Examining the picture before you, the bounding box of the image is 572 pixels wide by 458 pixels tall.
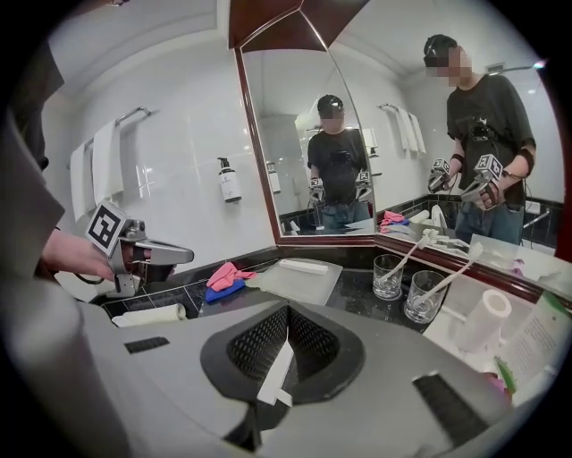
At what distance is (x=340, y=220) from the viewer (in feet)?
1.39

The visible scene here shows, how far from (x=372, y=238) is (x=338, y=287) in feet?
0.61

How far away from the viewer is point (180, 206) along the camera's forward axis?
447 mm

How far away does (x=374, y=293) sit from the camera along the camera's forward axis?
0.31 m

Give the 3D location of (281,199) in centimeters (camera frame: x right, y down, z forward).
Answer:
(-2.3, -12.4, 51.5)

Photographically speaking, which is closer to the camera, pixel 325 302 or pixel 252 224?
pixel 325 302

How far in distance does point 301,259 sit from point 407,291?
1.188 feet

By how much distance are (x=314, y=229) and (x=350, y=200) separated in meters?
0.16

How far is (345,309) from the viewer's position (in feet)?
0.98

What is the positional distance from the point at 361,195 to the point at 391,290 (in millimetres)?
277

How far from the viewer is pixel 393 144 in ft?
2.40

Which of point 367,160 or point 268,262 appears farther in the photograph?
point 268,262

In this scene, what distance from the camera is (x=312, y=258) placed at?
0.52 m

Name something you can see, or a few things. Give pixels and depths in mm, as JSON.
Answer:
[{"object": "tray", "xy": [299, 282], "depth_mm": 402}]

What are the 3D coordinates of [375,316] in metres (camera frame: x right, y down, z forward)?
(0.205, 0.197, 0.250)

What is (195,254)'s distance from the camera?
19.73 inches

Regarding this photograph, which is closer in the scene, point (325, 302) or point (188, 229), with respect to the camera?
point (325, 302)

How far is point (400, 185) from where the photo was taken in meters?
0.82
